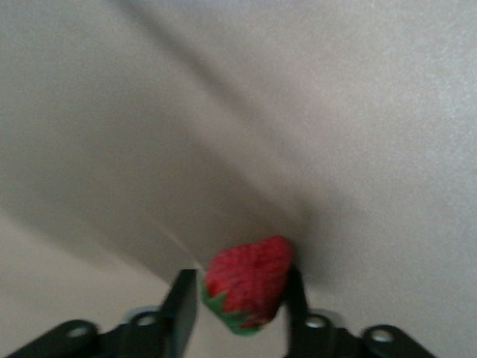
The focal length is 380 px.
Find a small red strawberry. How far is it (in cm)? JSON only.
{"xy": [249, 277], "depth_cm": 13.2}
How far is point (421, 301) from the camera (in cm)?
15.0
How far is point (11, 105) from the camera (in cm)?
14.4
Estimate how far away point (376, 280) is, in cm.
14.9
